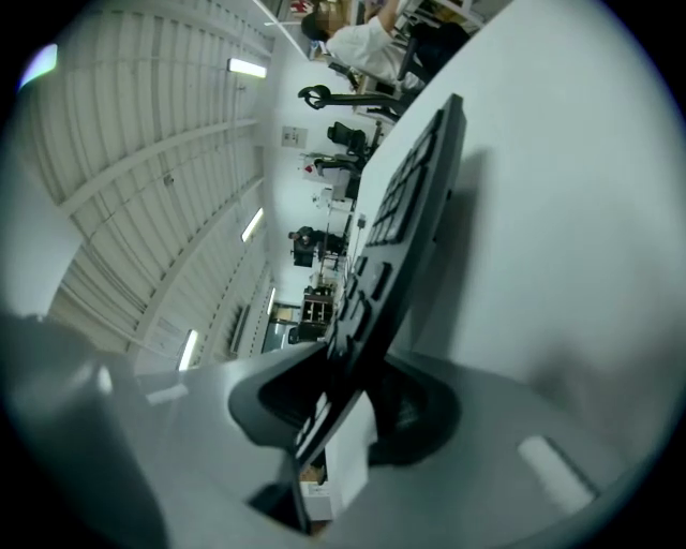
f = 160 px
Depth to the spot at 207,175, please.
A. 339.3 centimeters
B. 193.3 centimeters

B. 193.3 centimeters

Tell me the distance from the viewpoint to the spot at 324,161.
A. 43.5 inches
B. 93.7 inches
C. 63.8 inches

B. 93.7 inches

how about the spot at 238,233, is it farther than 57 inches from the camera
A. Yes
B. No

A. Yes

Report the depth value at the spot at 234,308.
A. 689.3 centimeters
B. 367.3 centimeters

B. 367.3 centimeters

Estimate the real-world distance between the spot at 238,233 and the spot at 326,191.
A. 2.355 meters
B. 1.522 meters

A. 2.355 meters

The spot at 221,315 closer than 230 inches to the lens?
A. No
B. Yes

B. Yes

